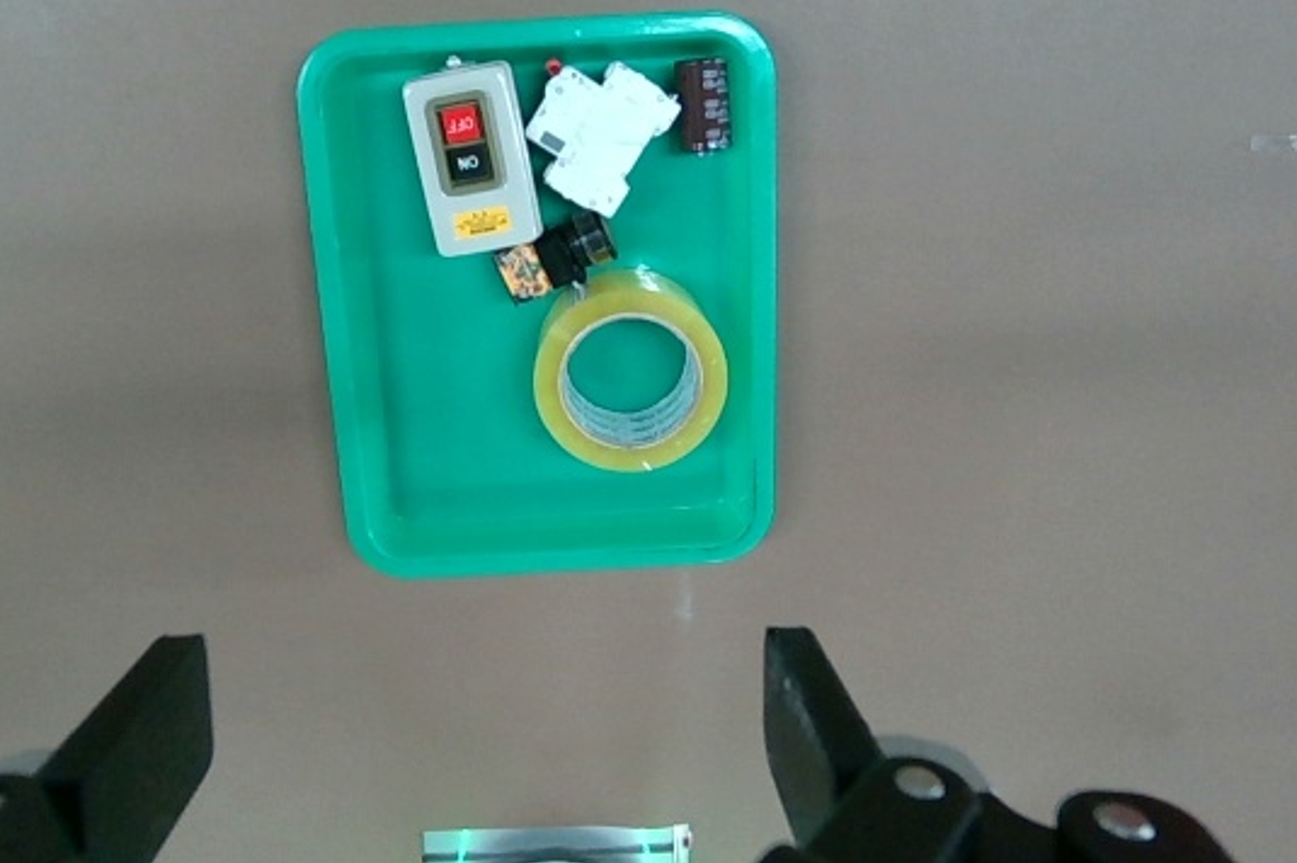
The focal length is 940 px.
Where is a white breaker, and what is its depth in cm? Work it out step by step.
Location: (600, 136)
Endpoints: (553, 191), (632, 68)
Size in pixels = sqrt((632 - 553)^2 + (191 - 68)^2) = 146 px
Real size ≈ 7.8 cm
Distance from the camera = focal length * real size / size in pixels = 940 * 7.8 / 146 = 50.2 cm
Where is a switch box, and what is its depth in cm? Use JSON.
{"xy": [466, 161], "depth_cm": 49.9}
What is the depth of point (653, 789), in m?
0.665
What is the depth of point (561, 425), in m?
0.543
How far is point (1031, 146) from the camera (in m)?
0.553
